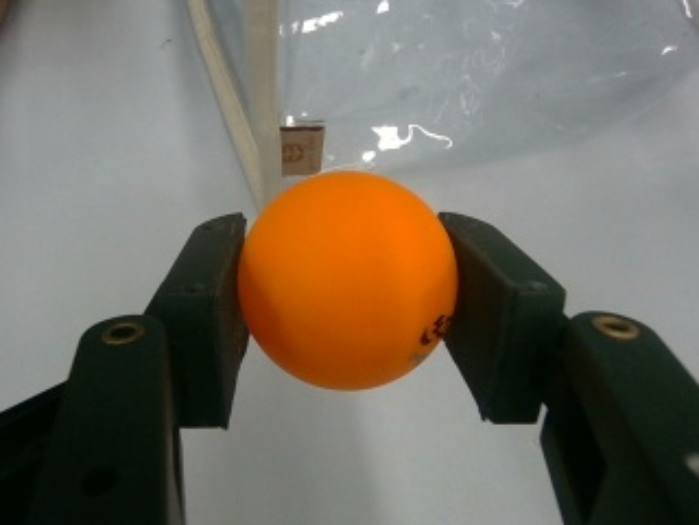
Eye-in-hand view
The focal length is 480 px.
For this image, is the small tan label seen at column 302, row 149 less than 0.3m away from the camera? Yes or no?

Yes

Let me know the depth of pixel column 158, row 73. No need to be exact.

About 0.26m

What's the range from the camera to pixel column 531, row 167? No need to be exact.

About 0.24m

Please report the distance between the lens and pixel column 208, row 270. No need to be exact.

About 0.08m

Tell me how far into the scene pixel column 282, row 316 sits, measured from the camera. No need to be exact.

About 0.09m

What's the length of the vector from the small tan label seen at column 302, row 149 to pixel column 381, row 189? No need to be exact.

About 0.11m

Depth reading at pixel column 381, row 189? No need to be exact.

About 0.09m

